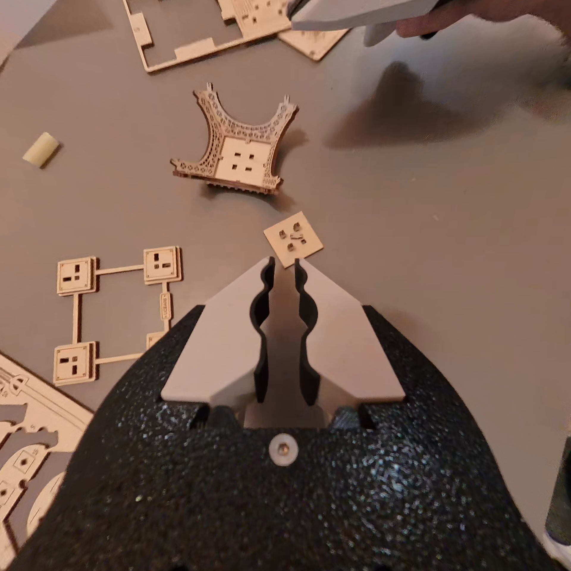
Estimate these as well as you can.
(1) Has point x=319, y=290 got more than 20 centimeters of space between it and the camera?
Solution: No.
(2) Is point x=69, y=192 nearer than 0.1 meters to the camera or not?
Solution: No.
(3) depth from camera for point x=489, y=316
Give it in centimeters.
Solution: 16.3 centimeters.
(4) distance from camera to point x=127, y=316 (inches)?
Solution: 6.4 inches.
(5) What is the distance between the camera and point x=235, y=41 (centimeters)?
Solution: 20.0 centimeters.
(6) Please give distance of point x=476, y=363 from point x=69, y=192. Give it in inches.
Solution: 12.3 inches.
